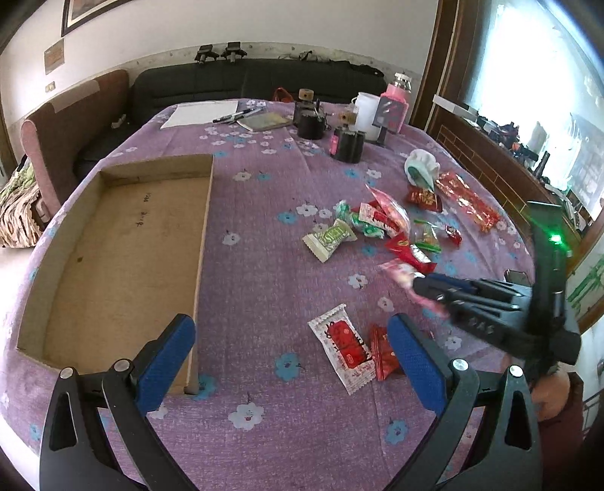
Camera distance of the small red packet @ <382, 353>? 17.9 cm
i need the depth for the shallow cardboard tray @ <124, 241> 22.3 cm
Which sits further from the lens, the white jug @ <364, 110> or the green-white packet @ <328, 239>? The white jug
